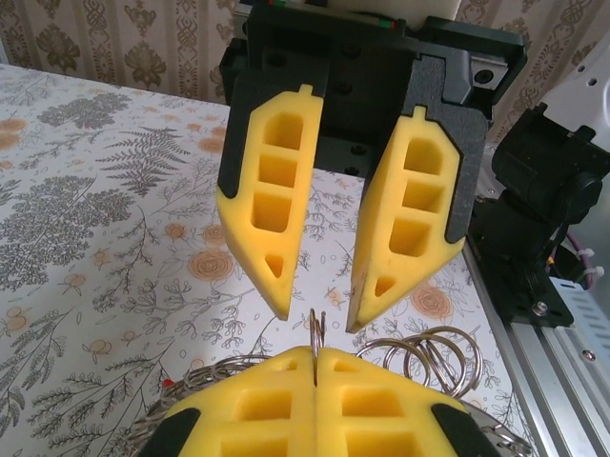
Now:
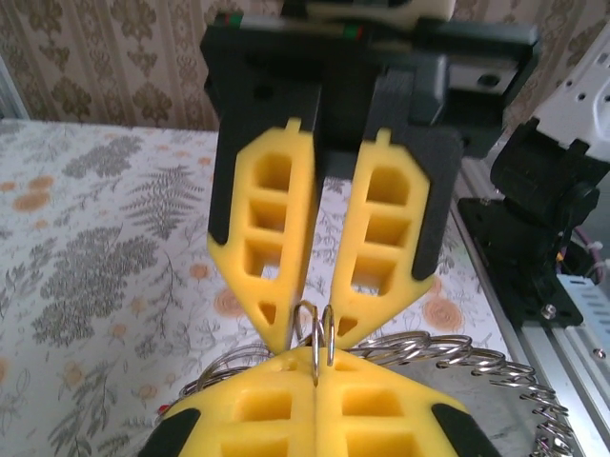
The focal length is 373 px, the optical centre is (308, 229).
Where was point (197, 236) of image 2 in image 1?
[177, 197]
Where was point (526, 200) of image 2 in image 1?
[528, 189]
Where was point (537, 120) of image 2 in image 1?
[545, 105]
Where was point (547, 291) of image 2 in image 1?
[539, 289]
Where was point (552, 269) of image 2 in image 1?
[543, 270]
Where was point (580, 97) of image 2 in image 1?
[591, 83]
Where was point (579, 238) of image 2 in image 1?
[570, 244]
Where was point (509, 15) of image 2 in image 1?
[519, 19]
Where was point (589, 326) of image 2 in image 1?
[579, 327]
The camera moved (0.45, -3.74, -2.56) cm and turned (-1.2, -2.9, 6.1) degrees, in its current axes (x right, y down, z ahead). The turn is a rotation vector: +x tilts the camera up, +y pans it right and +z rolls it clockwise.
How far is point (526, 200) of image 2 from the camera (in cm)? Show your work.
Same point in image 1: (528, 189)
Lens distortion: small
Without the rotation = (528, 189) rotated by (1.2, 2.9, -6.1) degrees = (549, 155)
Disparity in y = 155 - 200 = -45 px
Pixels from centre = 155 - 229 = -74 px
Depth = (focal length * move down - pixels from centre * move ahead) / disparity = (373 * (-3.74) - (-74) * (-2.56)) / (-45) = (-1395.02 - 189.44) / (-45) = -1584.46 / (-45) = 35.2 cm
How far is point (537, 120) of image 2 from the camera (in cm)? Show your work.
Same point in image 1: (545, 105)
Lens distortion: small
Without the rotation = (545, 105) rotated by (1.2, 2.9, -6.1) degrees = (559, 65)
Disparity in y = 65 - 120 = -55 px
Pixels from centre = 65 - 229 = -164 px
Depth = (focal length * move down - pixels from centre * move ahead) / disparity = (373 * (-3.74) - (-164) * (-2.56)) / (-55) = (-1395.02 - 419.84) / (-55) = -1814.86 / (-55) = 33.0 cm
